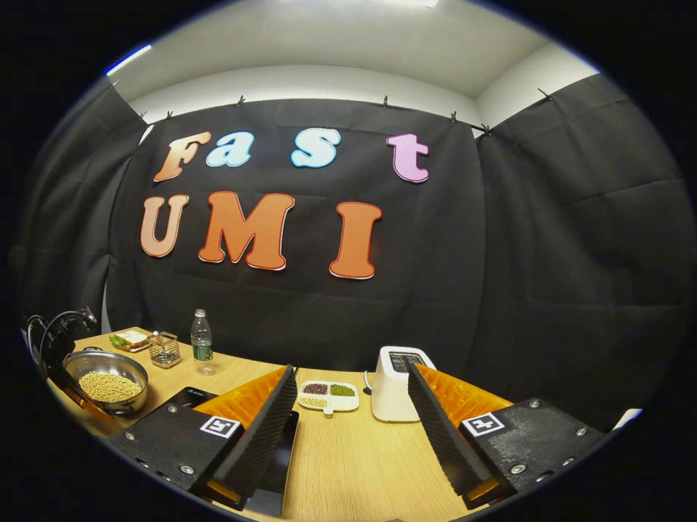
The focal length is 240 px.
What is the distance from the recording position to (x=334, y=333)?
0.742 m

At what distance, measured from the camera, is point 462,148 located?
85.5 centimetres

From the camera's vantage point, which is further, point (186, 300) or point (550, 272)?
point (186, 300)

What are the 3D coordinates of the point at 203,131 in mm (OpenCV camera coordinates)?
(-700, -717, 790)

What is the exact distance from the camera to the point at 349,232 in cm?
76.7

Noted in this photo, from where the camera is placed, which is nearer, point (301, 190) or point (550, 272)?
point (550, 272)

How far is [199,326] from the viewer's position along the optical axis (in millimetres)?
534

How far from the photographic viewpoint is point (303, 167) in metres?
0.774

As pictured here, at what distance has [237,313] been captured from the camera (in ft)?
2.391

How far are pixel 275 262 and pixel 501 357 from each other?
0.865m

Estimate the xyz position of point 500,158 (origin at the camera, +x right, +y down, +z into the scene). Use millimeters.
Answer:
(659, -513, 759)

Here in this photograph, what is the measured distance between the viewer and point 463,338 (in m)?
0.762

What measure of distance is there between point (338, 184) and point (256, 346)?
2.352 ft

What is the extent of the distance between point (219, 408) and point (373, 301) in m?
0.699

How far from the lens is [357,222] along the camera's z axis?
30.40 inches

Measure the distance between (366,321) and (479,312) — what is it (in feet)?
1.460

